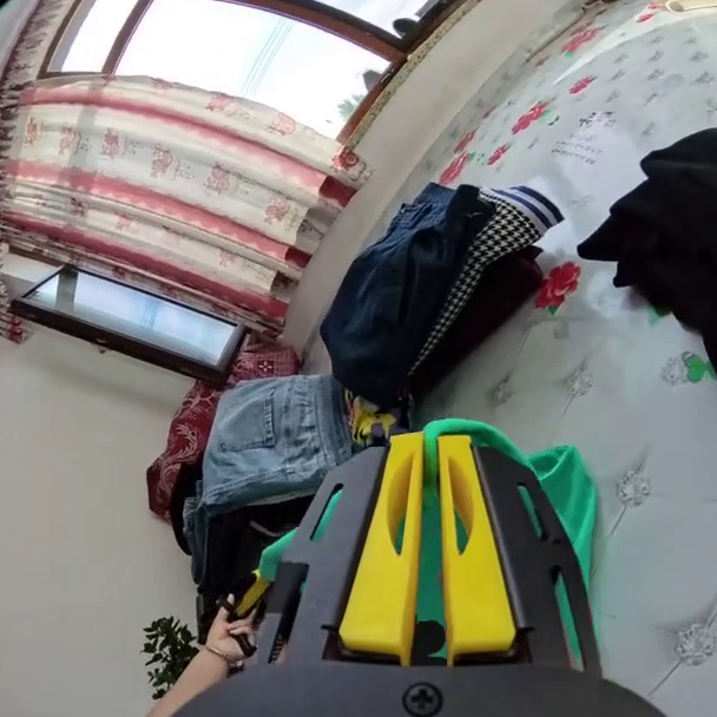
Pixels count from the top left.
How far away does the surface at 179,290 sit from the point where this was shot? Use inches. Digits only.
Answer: 70
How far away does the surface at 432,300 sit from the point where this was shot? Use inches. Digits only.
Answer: 18
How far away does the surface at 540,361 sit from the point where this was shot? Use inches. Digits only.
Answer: 16
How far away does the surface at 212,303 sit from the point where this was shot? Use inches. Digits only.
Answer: 72
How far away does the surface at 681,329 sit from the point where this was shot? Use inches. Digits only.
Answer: 9
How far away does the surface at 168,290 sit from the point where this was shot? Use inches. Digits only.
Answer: 70
